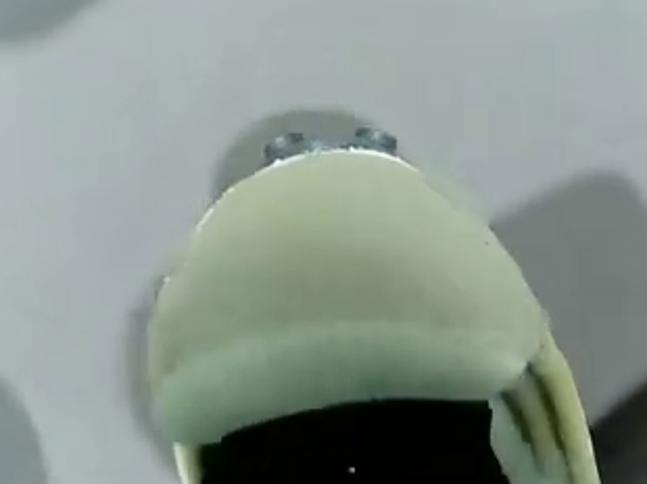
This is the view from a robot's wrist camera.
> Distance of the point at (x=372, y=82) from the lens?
0.158 m, roughly.
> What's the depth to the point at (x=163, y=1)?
0.164 m from the camera.
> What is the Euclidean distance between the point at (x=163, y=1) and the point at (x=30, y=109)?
Estimated: 0.080 m.
